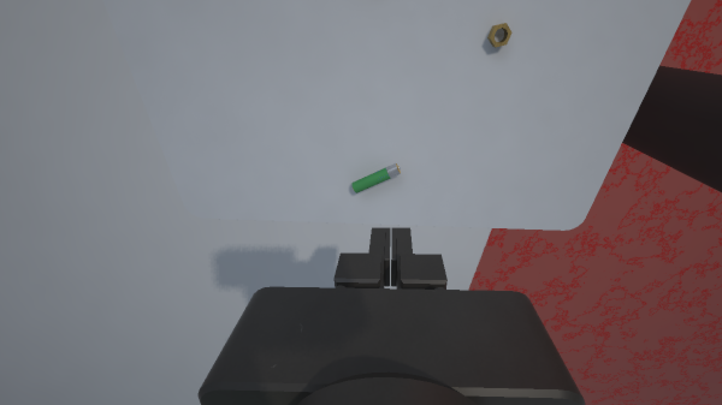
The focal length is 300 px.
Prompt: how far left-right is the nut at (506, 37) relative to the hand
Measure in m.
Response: Roughly 0.077 m to the right for the nut at (506, 37).

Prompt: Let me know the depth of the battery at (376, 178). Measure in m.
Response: Roughly 0.257 m.

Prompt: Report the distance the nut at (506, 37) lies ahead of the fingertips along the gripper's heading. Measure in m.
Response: 0.116 m in the pointing direction.

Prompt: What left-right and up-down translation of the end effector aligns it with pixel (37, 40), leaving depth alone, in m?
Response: Adjust 0.255 m to the left and 0.089 m up.

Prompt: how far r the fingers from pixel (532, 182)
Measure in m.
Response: Pixel (532, 182) is 0.183 m away.

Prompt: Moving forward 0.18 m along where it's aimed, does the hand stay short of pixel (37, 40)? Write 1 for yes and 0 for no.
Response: 0

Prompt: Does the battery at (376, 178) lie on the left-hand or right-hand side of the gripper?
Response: It's left for the battery at (376, 178).

